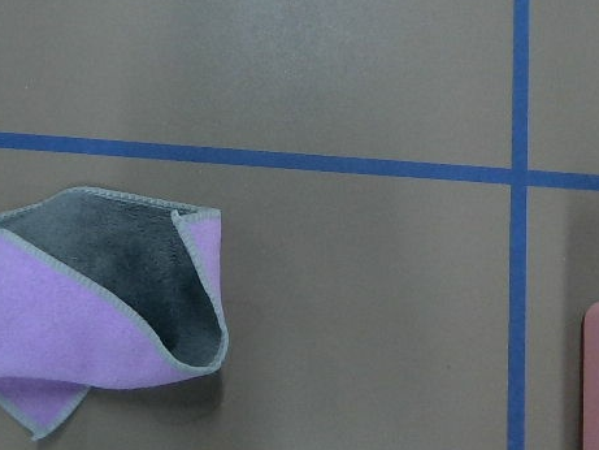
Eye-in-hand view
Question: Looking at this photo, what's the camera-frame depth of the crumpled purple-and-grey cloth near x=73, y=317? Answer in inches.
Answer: 12.3 in

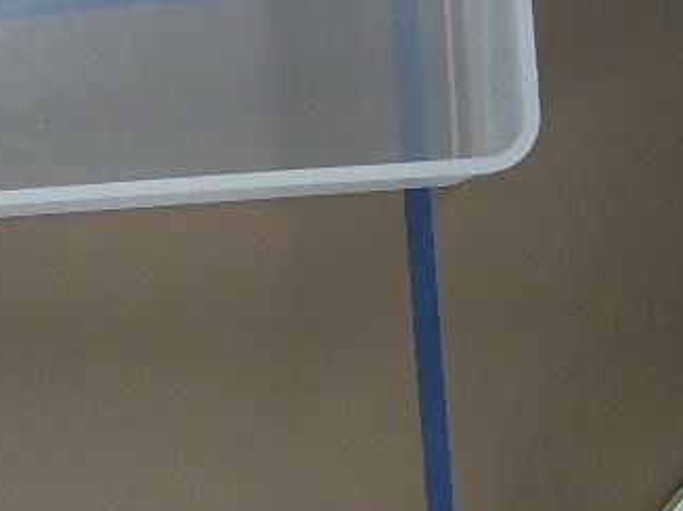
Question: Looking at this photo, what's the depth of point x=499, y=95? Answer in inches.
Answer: 12.0 in

